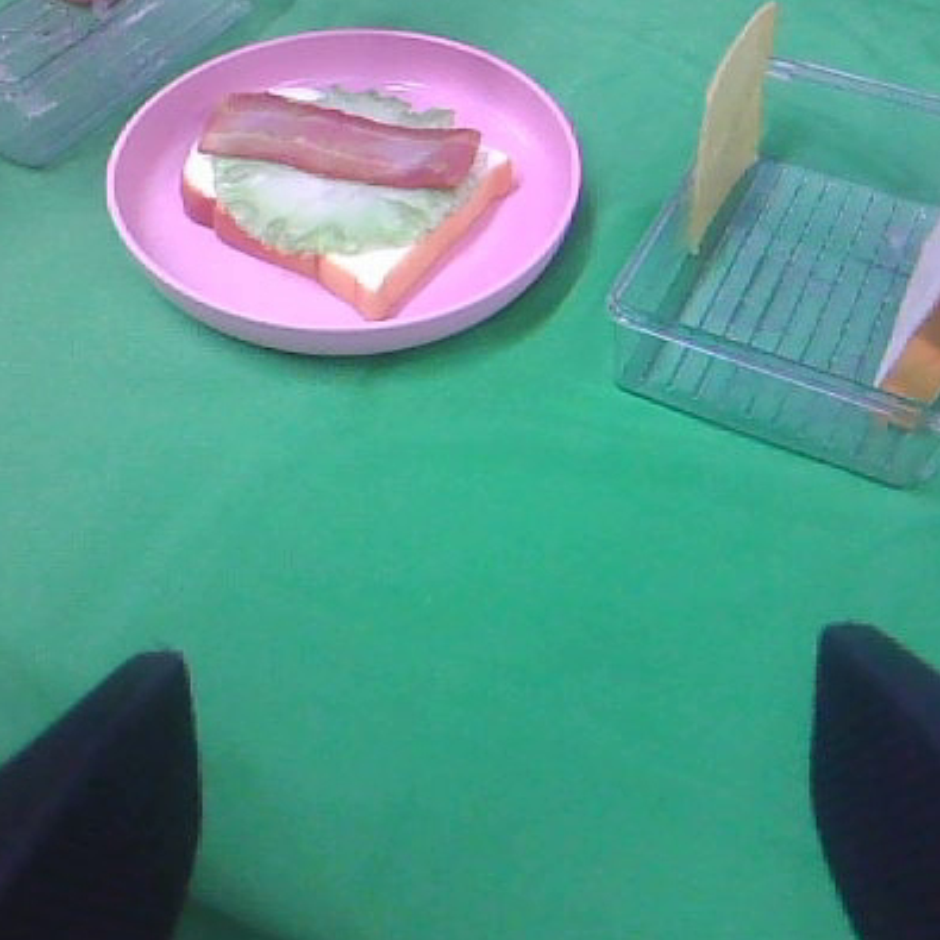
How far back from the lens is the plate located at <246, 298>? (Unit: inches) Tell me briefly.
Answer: The plate located at <246, 298> sits 19.6 in from the camera.
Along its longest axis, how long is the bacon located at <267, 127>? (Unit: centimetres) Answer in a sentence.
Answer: Lengthwise, the bacon located at <267, 127> comes in at around 11.9 cm.
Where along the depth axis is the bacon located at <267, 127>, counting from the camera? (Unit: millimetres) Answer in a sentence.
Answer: The camera sees the bacon located at <267, 127> at a depth of 528 mm.
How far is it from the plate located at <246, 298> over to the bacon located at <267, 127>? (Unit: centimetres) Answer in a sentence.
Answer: In the real scene, the plate located at <246, 298> and the bacon located at <267, 127> are separated by 8.4 cm, point to point.
